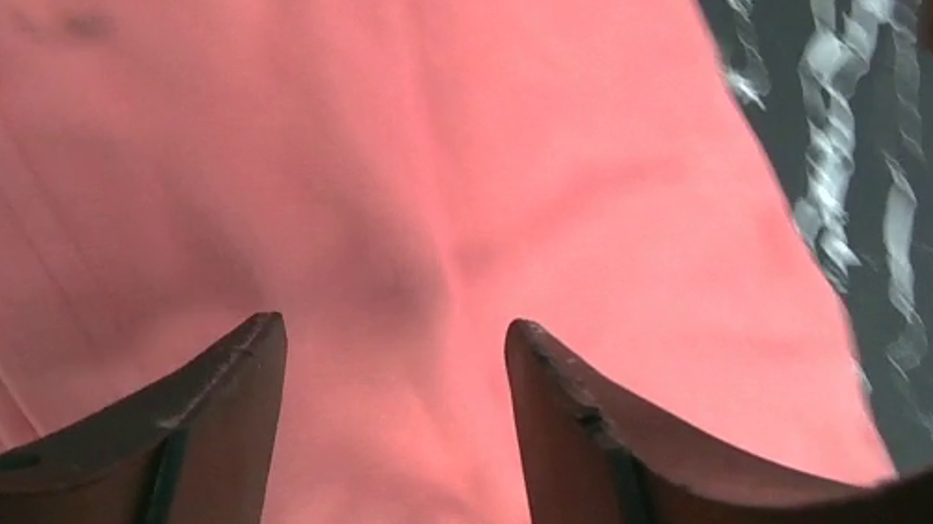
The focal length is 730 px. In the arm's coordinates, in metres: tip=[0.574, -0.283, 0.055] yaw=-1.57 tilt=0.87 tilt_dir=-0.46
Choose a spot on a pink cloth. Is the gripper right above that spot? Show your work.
Pink cloth: at (171, 62)
Where the gripper would land: (342, 309)
Offset right in the picture ≈ -0.039 m
Offset up in the picture ≈ 0.055 m
Picture right, in the arm's axes = (cos(yaw), sin(yaw)) = (cos(-1.57), sin(-1.57)) = (0.001, -1.000)
Picture up, in the arm's axes = (-sin(yaw), cos(yaw)) = (1.000, 0.001)
Move = offset right × picture right + offset up × picture up = -0.039 × (0.001, -1.000) + 0.055 × (1.000, 0.001) = (0.055, 0.039) m
Goal = tip + move = (0.574, -0.283) + (0.055, 0.039) = (0.629, -0.244) m
Distance to move = √(0.055² + 0.039²) = 0.067 m
Lined up (within 0.02 m)? 0.067 ≥ 0.02, so no
